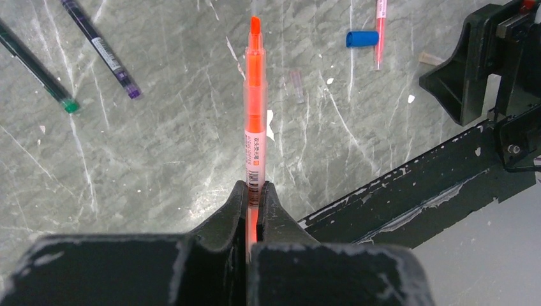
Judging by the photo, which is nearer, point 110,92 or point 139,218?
point 110,92

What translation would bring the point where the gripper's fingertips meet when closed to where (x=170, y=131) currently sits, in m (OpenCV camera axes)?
(-0.094, -0.041, 0.128)

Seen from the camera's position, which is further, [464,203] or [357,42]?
[464,203]

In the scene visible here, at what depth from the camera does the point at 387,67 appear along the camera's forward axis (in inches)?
12.30

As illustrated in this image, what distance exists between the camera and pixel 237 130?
11.49 inches

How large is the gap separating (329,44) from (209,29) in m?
0.125

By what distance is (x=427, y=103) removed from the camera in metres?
0.333

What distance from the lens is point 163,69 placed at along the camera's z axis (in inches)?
10.42

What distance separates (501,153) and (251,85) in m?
0.405

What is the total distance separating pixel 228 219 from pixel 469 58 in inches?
9.01

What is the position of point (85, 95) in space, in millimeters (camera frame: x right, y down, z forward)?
(-172, -55, 256)

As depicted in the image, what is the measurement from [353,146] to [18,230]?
0.359 m

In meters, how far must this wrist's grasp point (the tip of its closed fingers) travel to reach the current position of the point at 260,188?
0.020

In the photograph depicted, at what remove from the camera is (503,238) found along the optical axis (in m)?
0.402

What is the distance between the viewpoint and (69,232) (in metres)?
0.277

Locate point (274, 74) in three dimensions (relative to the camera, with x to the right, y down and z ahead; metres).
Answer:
(0.005, -0.084, 0.288)

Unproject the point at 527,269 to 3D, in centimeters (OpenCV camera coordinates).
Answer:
(40.2, 17.9, 42.7)

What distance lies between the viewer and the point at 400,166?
0.344 m

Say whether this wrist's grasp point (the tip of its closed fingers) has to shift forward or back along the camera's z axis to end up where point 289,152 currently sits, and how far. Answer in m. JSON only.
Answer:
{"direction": "forward", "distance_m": 0.160}

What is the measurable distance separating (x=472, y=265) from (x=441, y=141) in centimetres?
20.4

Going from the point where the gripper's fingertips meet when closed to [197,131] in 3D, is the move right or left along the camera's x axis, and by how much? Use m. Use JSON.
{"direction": "left", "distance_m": 0.068}

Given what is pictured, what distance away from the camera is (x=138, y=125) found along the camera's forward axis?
270 mm

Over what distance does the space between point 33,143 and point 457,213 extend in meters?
0.500

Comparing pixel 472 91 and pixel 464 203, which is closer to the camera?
pixel 472 91

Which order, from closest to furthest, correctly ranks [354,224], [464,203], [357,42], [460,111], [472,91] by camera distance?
[472,91] → [460,111] → [357,42] → [354,224] → [464,203]

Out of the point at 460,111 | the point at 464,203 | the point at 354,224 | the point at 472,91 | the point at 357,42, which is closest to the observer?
the point at 472,91

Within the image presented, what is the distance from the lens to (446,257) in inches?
15.22
